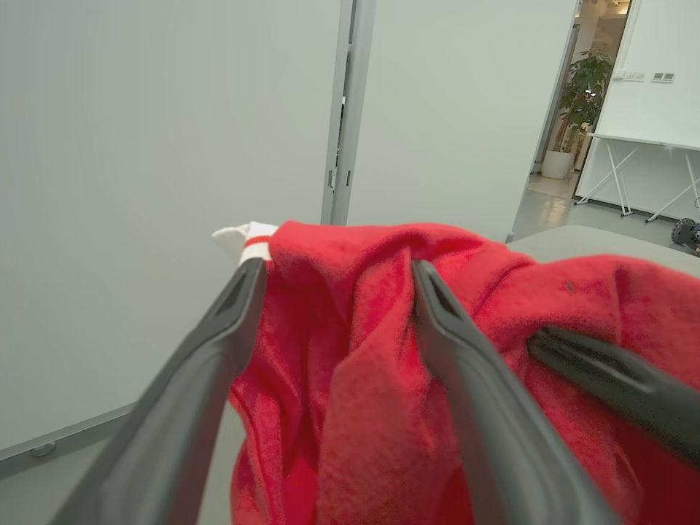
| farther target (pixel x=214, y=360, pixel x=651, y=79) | pixel x=651, y=79 |
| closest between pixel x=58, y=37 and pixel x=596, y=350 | pixel x=596, y=350 |
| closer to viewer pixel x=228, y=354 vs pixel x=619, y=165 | pixel x=228, y=354 |
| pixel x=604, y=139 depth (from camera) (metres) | 3.48 |
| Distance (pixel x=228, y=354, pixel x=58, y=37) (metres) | 0.53 |
